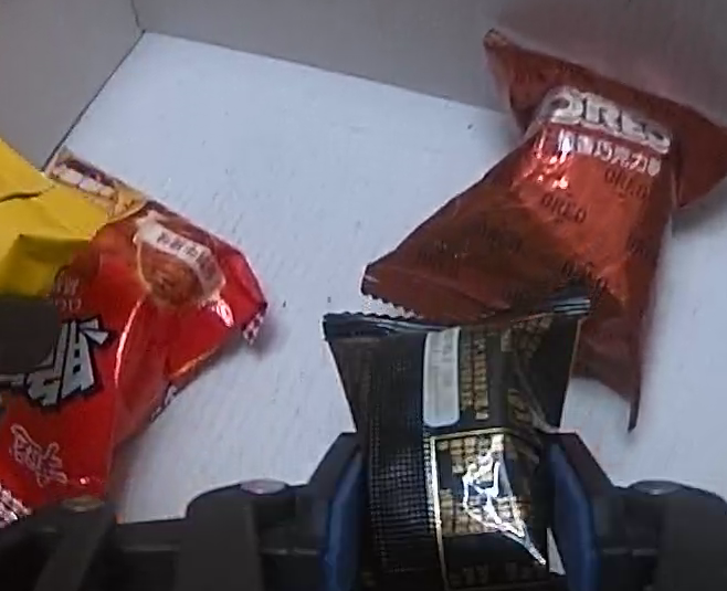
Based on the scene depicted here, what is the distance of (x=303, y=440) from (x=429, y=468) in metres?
0.10

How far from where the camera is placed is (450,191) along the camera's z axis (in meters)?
0.26

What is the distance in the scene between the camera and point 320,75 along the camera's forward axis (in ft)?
0.95

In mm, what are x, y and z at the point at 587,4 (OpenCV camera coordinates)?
(63, -83, 219)

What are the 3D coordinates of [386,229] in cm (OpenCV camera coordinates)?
(0.7, -2.1, 25.6)

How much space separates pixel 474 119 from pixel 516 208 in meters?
0.08

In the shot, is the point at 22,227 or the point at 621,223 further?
the point at 621,223

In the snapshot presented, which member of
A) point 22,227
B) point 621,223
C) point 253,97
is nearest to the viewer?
point 22,227

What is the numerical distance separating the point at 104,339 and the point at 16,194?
0.155 ft

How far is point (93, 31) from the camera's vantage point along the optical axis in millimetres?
287

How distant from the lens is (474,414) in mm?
130

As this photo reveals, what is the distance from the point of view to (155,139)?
0.942 ft

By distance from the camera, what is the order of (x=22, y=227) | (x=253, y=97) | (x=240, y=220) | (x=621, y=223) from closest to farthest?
(x=22, y=227) → (x=621, y=223) → (x=240, y=220) → (x=253, y=97)

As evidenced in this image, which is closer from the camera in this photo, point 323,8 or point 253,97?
point 323,8

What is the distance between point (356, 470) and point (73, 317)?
4.61 inches

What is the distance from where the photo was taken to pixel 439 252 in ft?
0.68

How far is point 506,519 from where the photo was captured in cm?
12.1

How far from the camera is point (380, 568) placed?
12.3cm

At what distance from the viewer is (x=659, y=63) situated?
8.80 inches

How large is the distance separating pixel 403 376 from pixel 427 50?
0.16 metres

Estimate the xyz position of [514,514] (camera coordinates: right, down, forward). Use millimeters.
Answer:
(22, 33, 121)

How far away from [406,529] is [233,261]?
12.3 cm

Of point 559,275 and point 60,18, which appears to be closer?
point 559,275
